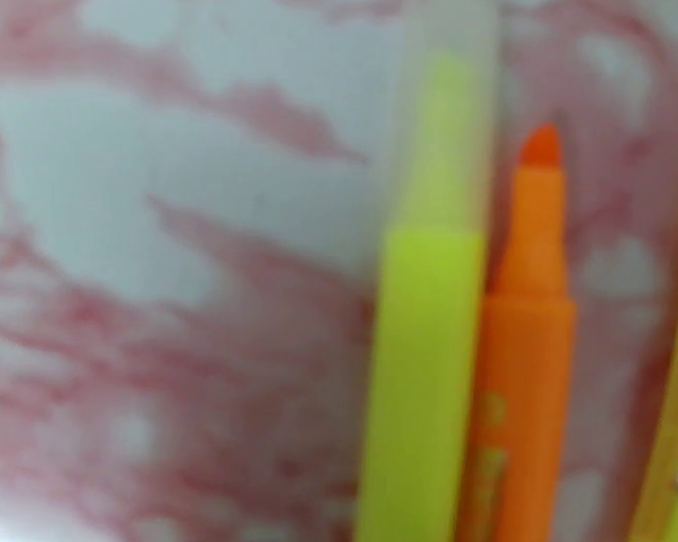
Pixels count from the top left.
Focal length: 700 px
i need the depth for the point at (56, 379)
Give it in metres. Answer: It's roughly 0.105 m from the lens.
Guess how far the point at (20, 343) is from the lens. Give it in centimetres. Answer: It's about 10.5 cm away.
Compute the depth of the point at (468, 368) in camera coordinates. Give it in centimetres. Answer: 9.9 cm from the camera.
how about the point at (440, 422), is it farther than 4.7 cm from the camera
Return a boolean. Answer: true
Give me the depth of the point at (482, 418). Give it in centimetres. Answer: I'd estimate 10.1 cm.
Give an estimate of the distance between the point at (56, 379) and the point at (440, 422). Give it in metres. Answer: roughly 0.061 m
